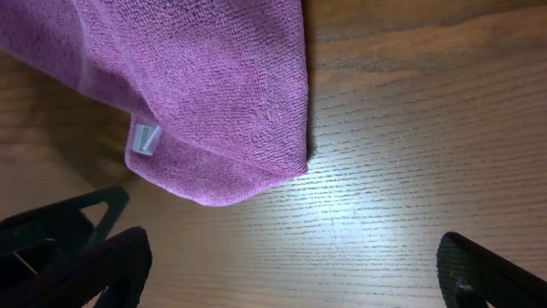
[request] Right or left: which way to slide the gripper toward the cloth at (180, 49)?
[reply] left
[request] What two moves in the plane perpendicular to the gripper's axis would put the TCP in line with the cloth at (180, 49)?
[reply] 57 millimetres to the left / 52 millimetres up
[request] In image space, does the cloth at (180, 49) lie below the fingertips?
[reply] no
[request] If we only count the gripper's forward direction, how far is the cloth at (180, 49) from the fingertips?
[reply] 84 millimetres
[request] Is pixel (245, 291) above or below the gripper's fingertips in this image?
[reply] below
